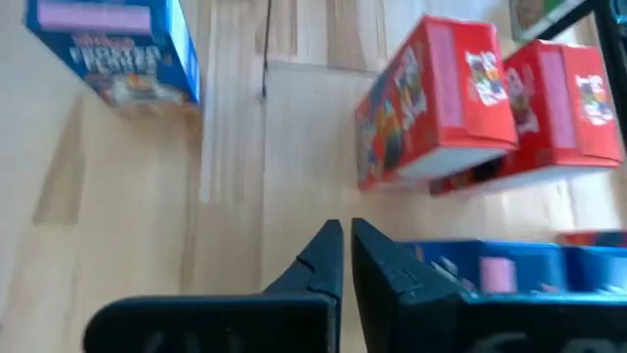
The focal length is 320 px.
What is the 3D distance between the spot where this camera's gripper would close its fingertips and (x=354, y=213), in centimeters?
15.2

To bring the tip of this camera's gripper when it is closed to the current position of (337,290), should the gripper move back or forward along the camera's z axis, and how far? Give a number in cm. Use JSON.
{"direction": "back", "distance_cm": 4.9}

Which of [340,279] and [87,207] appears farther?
[87,207]

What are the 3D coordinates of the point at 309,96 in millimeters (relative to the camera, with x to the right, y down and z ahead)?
(-8, -70, 273)

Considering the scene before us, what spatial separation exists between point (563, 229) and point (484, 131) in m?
0.286

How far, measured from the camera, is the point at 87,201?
262 millimetres

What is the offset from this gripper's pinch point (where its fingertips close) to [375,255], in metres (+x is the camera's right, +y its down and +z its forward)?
(0.003, 0.000, -0.034)

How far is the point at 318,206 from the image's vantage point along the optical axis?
0.255m

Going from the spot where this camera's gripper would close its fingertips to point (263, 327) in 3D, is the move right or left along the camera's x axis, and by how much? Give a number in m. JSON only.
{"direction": "left", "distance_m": 0.017}

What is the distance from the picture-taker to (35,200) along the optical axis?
0.254 metres

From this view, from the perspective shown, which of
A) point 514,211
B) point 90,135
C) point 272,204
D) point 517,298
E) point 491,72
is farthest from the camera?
point 514,211

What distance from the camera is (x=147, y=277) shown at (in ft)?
0.850

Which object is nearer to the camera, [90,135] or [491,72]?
[491,72]

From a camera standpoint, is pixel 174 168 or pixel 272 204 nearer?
pixel 272 204

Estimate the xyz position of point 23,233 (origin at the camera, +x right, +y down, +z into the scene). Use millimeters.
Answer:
(-233, 44, 248)

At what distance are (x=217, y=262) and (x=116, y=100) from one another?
6.11 inches

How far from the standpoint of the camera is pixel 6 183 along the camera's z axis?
253 millimetres

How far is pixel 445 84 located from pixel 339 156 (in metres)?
0.124

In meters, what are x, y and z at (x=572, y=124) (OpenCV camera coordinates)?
(0.133, -0.028, 0.164)

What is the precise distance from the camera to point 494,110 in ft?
0.512

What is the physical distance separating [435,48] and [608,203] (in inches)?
14.37

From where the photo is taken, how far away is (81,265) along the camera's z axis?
0.825ft

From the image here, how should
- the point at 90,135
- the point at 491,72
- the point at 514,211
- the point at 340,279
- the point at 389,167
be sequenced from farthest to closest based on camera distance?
the point at 514,211 > the point at 90,135 > the point at 389,167 > the point at 491,72 > the point at 340,279

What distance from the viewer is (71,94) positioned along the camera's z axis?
277mm

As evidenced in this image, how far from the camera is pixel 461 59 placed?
0.520ft

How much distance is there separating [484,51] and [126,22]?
7.63 inches

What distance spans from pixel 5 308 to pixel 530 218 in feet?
1.575
